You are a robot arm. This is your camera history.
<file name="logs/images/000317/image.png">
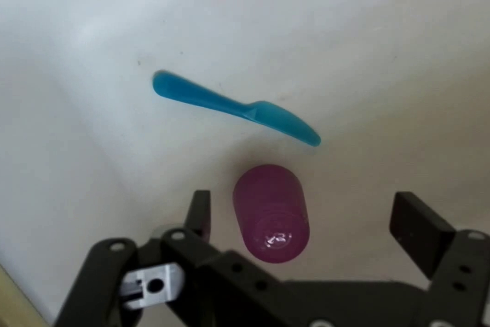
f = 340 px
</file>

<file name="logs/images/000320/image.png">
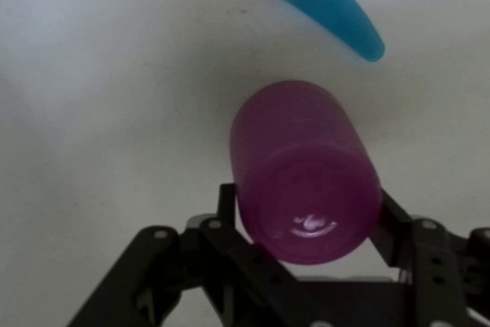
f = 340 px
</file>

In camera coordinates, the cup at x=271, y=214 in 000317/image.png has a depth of 11 inches.
